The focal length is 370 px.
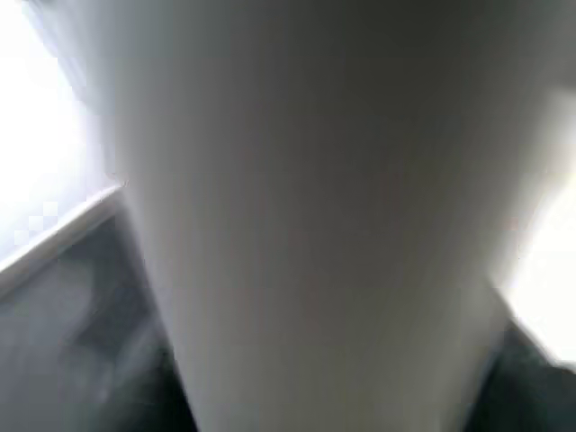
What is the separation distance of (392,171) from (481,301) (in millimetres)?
32

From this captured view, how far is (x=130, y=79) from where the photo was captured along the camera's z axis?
0.04 metres

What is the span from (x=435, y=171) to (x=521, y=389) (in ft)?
0.15

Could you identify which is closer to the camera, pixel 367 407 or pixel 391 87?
pixel 391 87

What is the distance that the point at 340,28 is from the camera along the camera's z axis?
0.04 meters

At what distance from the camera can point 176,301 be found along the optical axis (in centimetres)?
6.0

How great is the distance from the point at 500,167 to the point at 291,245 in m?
0.04

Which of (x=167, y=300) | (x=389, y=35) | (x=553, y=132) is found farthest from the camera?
(x=553, y=132)

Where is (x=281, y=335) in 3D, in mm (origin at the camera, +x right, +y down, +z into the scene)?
(-1, 19, 56)

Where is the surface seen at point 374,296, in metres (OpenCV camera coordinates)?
(0.012, 0.012, 0.051)

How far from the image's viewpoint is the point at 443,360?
2.42 inches

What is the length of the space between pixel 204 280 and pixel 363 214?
0.03 metres

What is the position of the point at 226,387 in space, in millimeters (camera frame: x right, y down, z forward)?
(-11, 31, 65)

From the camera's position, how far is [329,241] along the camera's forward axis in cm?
4.8

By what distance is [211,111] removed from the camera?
0.04m

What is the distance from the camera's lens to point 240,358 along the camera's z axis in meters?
0.06

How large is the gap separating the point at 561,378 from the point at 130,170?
0.08 m

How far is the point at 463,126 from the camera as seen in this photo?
44mm

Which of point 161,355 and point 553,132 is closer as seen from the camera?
point 161,355

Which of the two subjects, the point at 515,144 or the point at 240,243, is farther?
the point at 515,144

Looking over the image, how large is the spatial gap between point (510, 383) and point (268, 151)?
60 millimetres

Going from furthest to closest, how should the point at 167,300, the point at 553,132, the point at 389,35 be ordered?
1. the point at 553,132
2. the point at 167,300
3. the point at 389,35

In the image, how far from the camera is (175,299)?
0.06 metres
